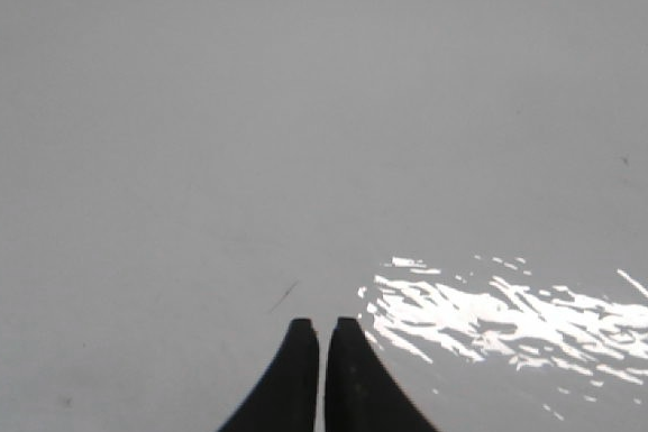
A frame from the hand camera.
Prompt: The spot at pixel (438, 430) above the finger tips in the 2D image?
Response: No

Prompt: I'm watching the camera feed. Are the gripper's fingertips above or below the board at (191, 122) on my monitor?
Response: Below

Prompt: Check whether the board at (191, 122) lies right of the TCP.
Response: No

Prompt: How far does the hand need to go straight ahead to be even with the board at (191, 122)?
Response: 7.0 in

